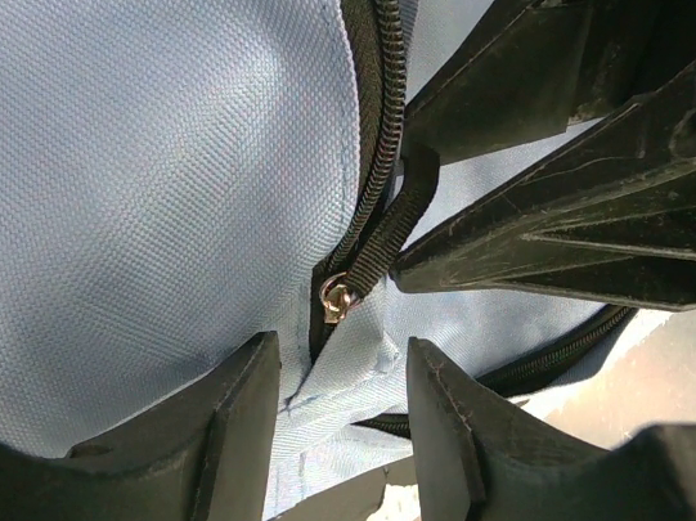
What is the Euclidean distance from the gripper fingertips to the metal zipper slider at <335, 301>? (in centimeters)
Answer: 1.3
